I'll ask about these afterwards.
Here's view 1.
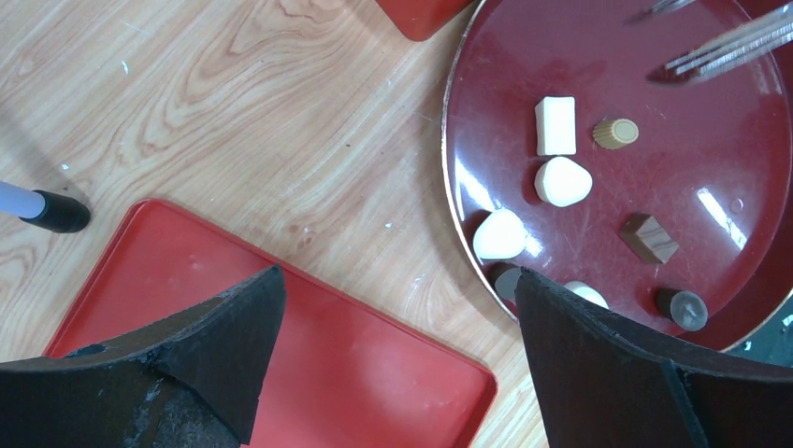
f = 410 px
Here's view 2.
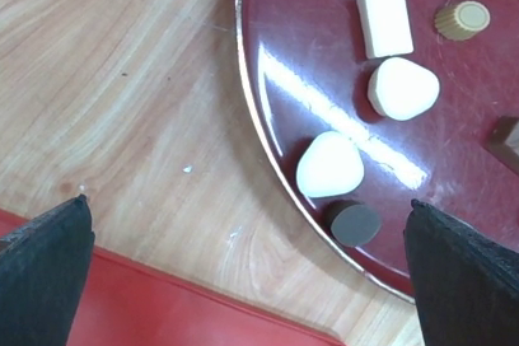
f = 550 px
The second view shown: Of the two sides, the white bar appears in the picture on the right.
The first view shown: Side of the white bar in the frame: left.
